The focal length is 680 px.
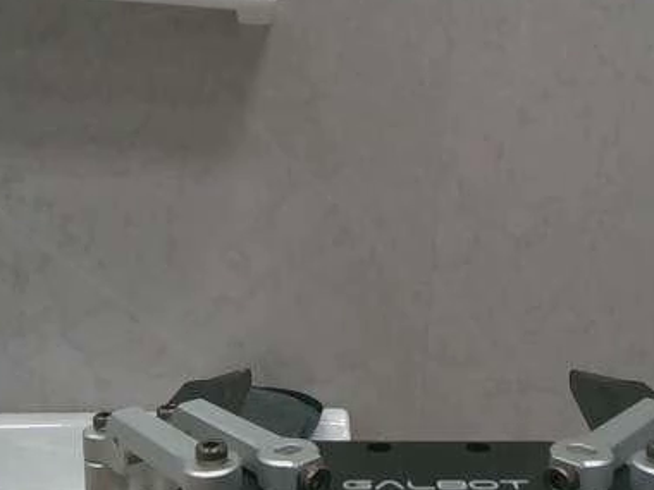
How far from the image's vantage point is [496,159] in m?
0.639

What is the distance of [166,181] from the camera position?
61.6 centimetres

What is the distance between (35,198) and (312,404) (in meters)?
0.311

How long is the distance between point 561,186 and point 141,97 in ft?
1.330

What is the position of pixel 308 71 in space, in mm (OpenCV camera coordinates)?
(-16, -158, 607)

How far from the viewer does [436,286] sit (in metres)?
0.663

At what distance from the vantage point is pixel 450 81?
0.619 metres

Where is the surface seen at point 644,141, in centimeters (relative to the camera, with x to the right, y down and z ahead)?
(31.9, -10.4, 64.5)

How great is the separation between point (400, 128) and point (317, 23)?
0.398 ft

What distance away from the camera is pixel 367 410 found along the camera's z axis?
682 millimetres

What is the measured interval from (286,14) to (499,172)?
250 mm

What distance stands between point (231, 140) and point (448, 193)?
0.211 metres

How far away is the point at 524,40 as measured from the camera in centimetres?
61.5

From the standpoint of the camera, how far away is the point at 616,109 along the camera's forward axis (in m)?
0.635

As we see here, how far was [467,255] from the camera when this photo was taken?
0.658 m

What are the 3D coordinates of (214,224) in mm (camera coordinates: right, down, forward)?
(-103, -20, 629)

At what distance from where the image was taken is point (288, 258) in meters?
0.643

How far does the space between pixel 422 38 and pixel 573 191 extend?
0.214m
